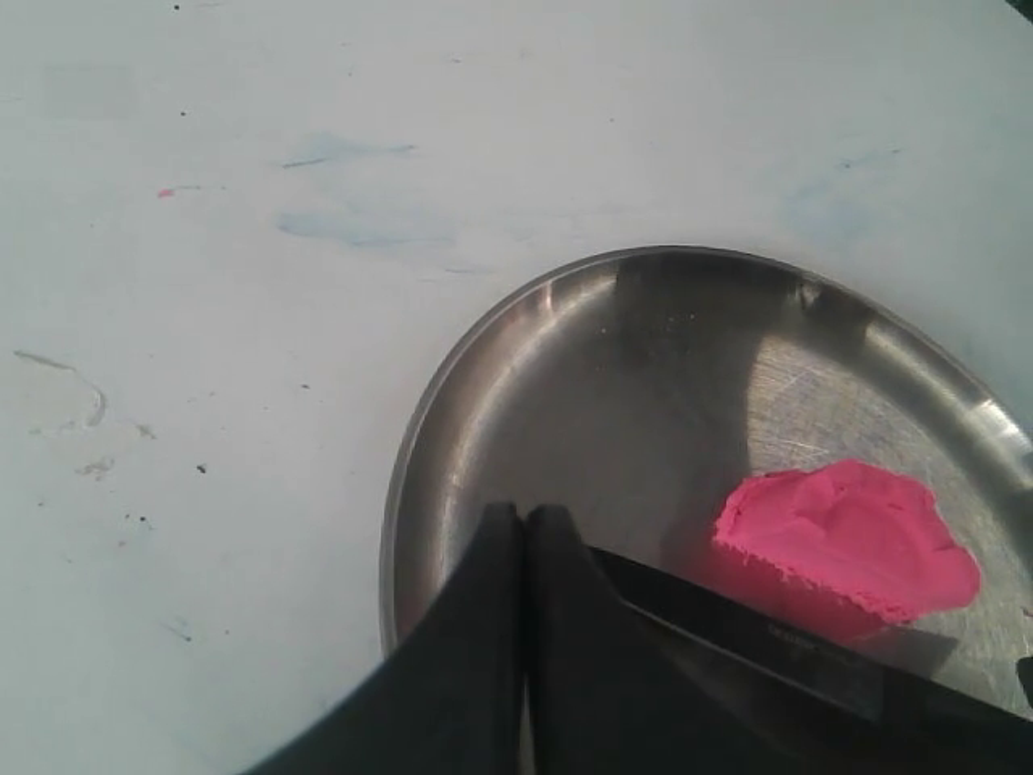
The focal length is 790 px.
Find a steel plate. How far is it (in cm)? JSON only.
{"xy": [643, 378], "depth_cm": 28.9}
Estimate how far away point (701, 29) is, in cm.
44.8
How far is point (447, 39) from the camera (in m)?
0.38
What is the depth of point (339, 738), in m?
0.06
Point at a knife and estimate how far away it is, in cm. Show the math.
Pixel: (909, 706)
Opposite edges: (800, 690), (821, 639)
Size in the image = sqrt((821 - 800)^2 + (690 - 639)^2) = 55 px
Real size ≈ 1.5 cm
Depth = focal length * real size / size in the image = 790 * 1.5 / 55 = 21.5 cm
